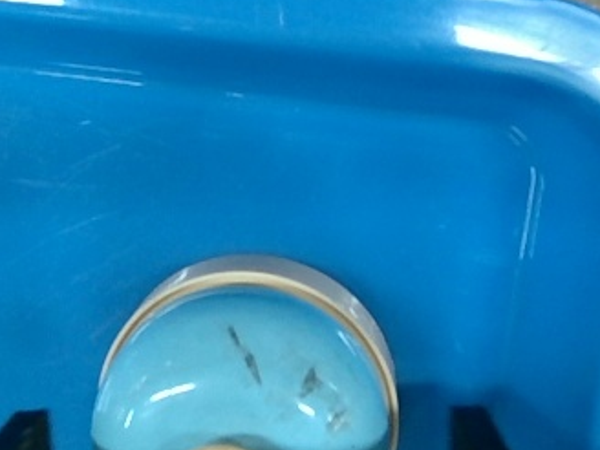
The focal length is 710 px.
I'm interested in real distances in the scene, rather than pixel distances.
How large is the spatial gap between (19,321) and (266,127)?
0.073 meters

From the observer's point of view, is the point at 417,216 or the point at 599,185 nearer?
the point at 599,185

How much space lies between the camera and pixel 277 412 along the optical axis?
125mm

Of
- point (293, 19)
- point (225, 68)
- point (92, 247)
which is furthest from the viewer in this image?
point (92, 247)

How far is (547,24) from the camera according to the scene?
0.114 meters

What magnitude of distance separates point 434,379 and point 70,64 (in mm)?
104

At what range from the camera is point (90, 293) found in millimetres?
162

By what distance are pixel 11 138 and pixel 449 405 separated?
0.372 feet

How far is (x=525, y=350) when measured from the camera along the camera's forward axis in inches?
5.91

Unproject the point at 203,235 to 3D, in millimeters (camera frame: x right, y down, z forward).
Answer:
(-21, 2, 157)

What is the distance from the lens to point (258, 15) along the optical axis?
0.117 m

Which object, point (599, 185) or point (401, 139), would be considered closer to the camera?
point (599, 185)

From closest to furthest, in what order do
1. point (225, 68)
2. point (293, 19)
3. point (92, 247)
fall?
point (293, 19) → point (225, 68) → point (92, 247)

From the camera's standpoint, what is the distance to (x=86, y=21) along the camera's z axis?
12.0 centimetres

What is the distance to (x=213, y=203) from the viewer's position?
0.155 metres

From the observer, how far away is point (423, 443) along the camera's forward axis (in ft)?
0.531

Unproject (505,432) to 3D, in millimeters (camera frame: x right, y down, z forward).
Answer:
(44, 45, 157)

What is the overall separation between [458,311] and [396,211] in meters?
0.026

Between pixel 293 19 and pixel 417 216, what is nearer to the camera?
pixel 293 19

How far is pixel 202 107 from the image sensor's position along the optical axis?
0.496 feet

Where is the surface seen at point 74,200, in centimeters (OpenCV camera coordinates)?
(-5.0, -0.6, 15.8)

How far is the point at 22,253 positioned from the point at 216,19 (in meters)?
0.077
